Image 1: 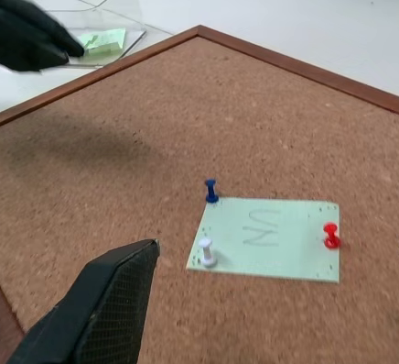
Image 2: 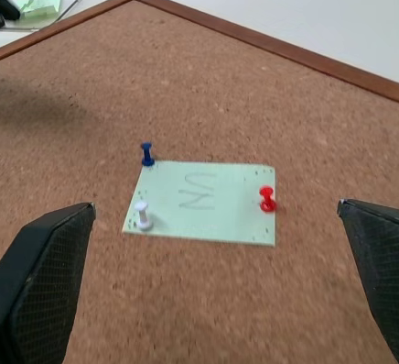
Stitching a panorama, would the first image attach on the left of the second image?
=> Yes.
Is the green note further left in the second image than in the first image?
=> Yes.
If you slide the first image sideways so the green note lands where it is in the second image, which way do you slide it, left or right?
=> Left.
